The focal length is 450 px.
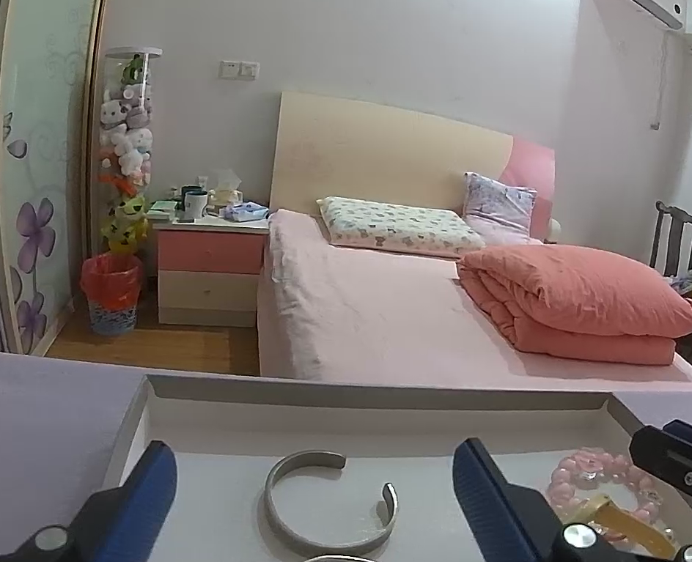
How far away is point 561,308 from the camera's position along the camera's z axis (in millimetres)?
1072

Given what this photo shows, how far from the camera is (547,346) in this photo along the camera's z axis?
1142 mm

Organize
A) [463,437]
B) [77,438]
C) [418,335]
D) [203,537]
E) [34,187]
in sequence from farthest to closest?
[34,187] > [418,335] > [463,437] > [77,438] > [203,537]

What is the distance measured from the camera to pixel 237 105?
193.4 cm

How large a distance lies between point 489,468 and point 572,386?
3.616 ft

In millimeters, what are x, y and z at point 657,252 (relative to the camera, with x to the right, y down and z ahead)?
(1921, -235, 2294)

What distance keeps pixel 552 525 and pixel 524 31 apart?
8.594 ft

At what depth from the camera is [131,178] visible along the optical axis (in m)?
1.75

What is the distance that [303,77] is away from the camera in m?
1.95

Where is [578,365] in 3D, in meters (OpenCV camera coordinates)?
(0.660, 0.221, 1.136)

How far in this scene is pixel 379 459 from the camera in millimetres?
241

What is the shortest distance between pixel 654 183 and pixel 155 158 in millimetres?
3075

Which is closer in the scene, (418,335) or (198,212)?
(418,335)

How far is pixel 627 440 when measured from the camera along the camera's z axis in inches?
10.50

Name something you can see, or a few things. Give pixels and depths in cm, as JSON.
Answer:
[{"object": "white tray", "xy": [377, 413], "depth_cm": 25.8}]

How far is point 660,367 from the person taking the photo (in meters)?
1.21

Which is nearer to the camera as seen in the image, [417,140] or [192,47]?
[192,47]

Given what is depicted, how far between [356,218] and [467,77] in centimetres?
104.9
